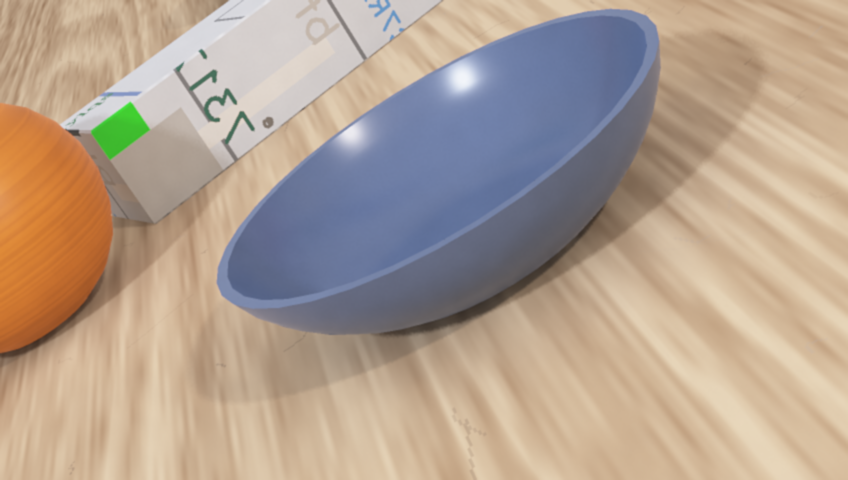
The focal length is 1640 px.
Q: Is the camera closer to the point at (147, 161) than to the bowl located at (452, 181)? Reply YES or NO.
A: NO.
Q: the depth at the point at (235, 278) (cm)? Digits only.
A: 38.9
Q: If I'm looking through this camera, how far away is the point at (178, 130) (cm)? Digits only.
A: 57.2
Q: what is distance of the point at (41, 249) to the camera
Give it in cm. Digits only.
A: 49.5
